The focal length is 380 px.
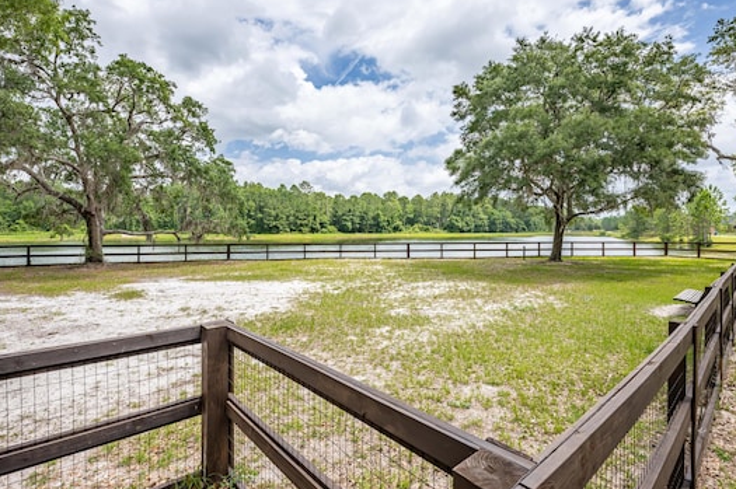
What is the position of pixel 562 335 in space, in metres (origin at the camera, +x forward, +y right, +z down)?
(5.66, 2.96, 1.37)

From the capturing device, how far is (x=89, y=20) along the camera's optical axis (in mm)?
14890

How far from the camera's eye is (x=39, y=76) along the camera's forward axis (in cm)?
1414

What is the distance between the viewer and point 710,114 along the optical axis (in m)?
14.6

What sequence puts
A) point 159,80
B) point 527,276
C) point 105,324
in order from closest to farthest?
point 105,324 < point 527,276 < point 159,80

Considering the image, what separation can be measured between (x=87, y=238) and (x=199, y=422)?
16.5 m

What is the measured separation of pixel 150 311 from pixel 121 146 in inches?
359

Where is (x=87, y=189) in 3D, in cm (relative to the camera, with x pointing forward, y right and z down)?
(1536, -1071, -215)

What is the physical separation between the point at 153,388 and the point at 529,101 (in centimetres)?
1623

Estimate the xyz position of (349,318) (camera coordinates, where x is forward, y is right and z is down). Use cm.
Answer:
(693, -30, 131)

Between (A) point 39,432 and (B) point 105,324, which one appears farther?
(B) point 105,324

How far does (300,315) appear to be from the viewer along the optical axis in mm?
7136

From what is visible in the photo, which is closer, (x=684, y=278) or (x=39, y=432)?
(x=39, y=432)

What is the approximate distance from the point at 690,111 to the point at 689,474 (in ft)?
60.2

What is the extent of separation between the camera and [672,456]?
1.84 metres

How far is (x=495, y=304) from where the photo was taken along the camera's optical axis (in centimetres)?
794

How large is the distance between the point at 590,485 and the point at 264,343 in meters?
2.31

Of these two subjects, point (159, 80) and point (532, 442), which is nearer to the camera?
point (532, 442)

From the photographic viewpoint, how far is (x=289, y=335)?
597 centimetres

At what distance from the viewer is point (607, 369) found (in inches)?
171

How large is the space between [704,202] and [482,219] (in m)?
34.0

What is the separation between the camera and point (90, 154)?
13701 millimetres

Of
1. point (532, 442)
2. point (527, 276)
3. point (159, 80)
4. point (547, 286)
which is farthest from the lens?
point (159, 80)
